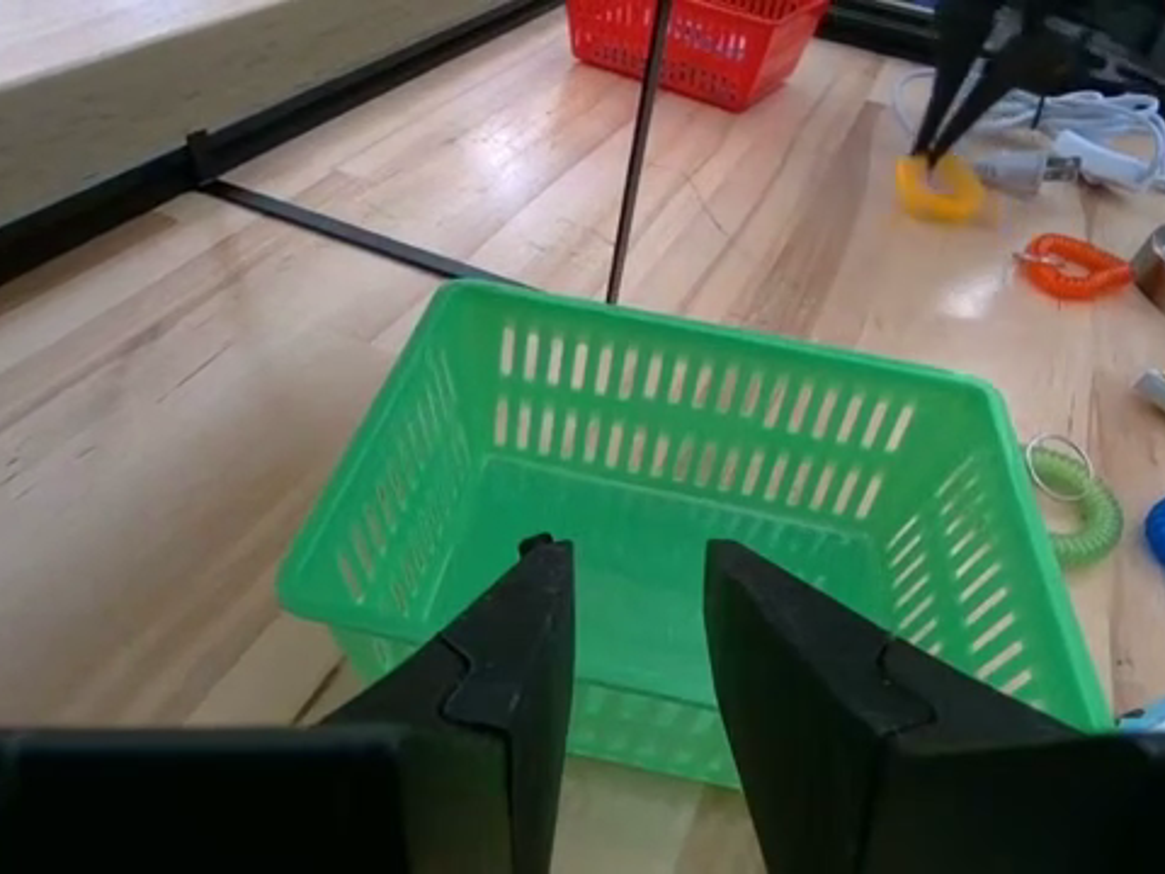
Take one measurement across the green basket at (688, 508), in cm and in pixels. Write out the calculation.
Physical size ≈ 15.8 cm
Edge pixels: (331, 478), (1079, 625)
Size in the image = √((1079 - 331)² + (625 - 478)²) = 762 px
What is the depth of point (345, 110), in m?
0.448
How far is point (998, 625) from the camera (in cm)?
17.4
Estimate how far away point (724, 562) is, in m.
0.097
